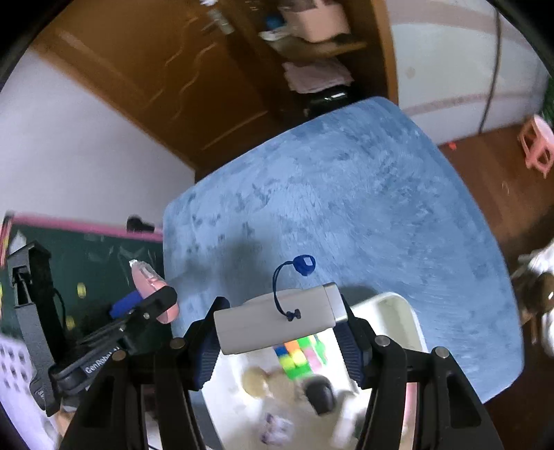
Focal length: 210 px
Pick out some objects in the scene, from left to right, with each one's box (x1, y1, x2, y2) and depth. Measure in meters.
1. black plastic object: [126, 215, 155, 233], 0.571 m
2. beige round object: [241, 367, 268, 398], 0.302 m
3. beige round object: [267, 372, 296, 404], 0.275 m
4. colorful puzzle cube: [273, 335, 327, 380], 0.253 m
5. pink cloth: [283, 58, 353, 94], 0.736 m
6. black plastic object: [301, 85, 363, 119], 0.841 m
7. black plastic object: [304, 376, 336, 415], 0.255 m

